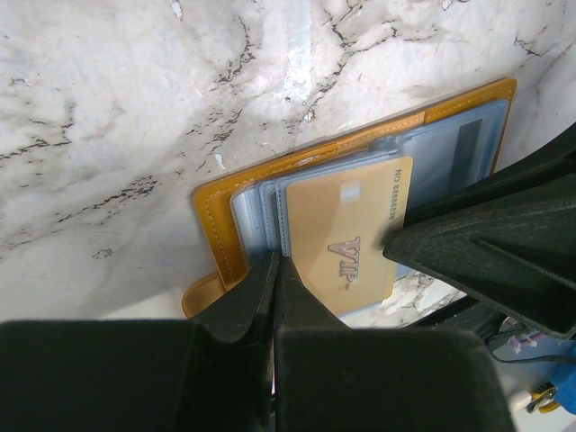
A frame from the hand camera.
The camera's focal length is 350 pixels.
Estimate the distance between the camera and the point at <490, 347>. In millimetres, please. Format: JSON
=> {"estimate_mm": 405}
Estimate the distance between the camera and the point at <121, 118>. In millimetres, please. Format: JSON
=> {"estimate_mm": 100}
Estimate the distance between the camera and the point at <512, 14>. In millimetres, please. Format: JSON
=> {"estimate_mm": 146}
Estimate the distance between the camera and the point at <229, 38>. In millimetres, please. Format: JSON
=> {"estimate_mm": 101}
